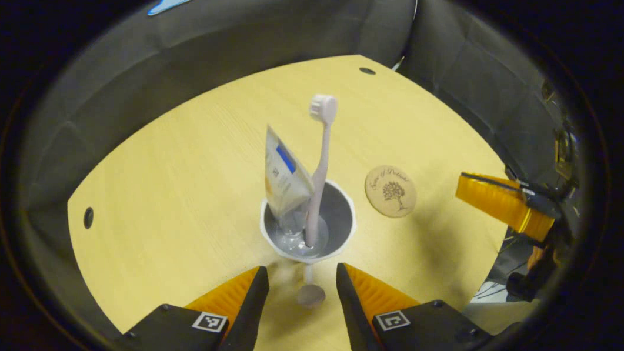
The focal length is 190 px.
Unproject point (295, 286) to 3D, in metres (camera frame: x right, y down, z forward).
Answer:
(-0.021, 0.170, 0.215)

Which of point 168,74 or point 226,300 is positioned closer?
point 226,300

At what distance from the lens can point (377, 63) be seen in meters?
0.619

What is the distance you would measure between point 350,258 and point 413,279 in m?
0.125

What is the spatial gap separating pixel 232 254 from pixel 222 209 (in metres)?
0.082

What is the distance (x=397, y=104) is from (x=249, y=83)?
419 mm

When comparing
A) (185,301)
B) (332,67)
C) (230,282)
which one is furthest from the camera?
(332,67)

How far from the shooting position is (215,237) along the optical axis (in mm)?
239

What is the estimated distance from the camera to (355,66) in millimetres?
569

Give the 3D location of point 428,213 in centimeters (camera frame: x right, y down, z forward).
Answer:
(21.7, 7.4, 29.3)

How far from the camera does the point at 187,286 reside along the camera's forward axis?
0.614 ft

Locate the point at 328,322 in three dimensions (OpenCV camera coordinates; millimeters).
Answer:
(28, 232, 186)

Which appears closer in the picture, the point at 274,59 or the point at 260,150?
the point at 260,150

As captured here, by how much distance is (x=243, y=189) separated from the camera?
287mm

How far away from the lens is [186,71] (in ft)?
1.163

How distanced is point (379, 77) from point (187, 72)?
1.942 feet

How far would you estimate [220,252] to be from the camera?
0.747ft

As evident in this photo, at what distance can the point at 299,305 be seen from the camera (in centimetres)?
19.9

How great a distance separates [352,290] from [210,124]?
16.66 inches

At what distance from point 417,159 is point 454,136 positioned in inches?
8.89

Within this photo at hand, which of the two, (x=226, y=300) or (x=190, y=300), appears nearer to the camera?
(x=226, y=300)

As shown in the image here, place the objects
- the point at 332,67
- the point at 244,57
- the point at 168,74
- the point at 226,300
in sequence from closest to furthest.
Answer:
1. the point at 226,300
2. the point at 168,74
3. the point at 244,57
4. the point at 332,67

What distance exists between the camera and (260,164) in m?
0.314
